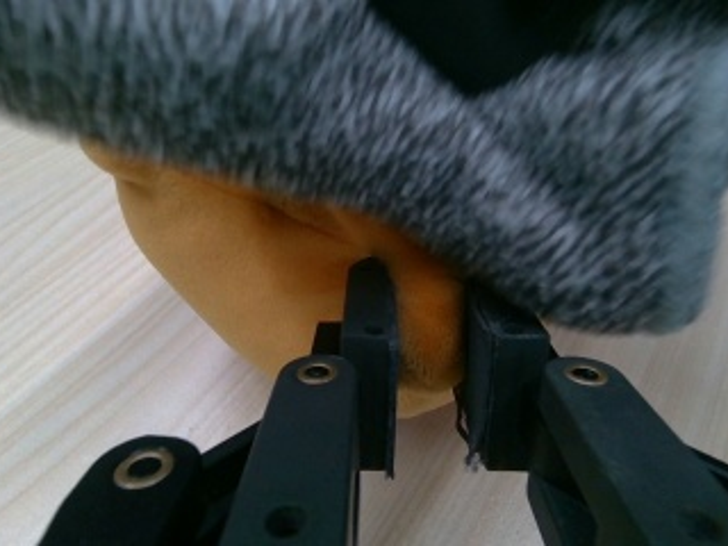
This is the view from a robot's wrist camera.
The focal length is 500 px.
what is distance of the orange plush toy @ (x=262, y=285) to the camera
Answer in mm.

104 mm

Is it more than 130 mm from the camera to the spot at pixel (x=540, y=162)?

Nope

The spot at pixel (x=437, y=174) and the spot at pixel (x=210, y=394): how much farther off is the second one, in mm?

104 mm

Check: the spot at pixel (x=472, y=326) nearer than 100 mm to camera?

Yep

